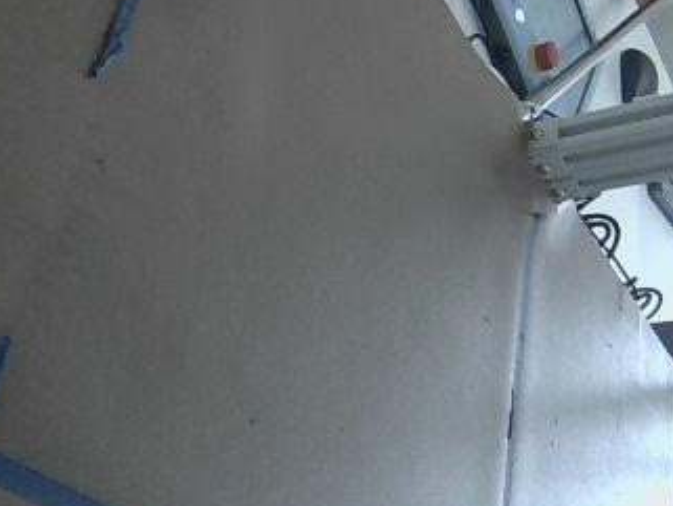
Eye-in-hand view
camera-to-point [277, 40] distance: 47.4cm
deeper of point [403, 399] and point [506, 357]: point [506, 357]
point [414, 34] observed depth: 60.6cm
